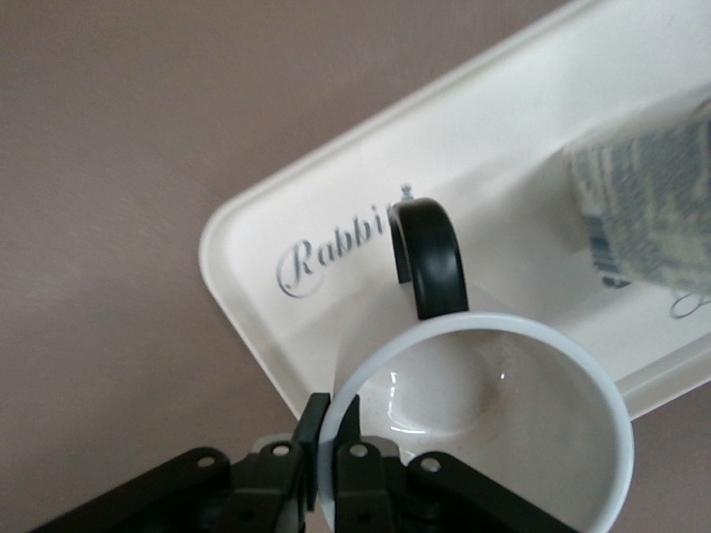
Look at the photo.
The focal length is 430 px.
The camera depth at the white cup near (488, 444) is nineteen centimetres.
The camera depth at the spot at pixel (486, 212) is twenty-three centimetres.
The white cup near (488, 444) lies at a distance from the spot at pixel (673, 37) of about twenty-two centimetres.
The range from the camera to the spot at pixel (610, 254) is twenty-one centimetres.
From the lens, the spot at pixel (488, 364) is about twenty centimetres away.
The camera is separated from the spot at pixel (480, 144) by twenty-two centimetres.
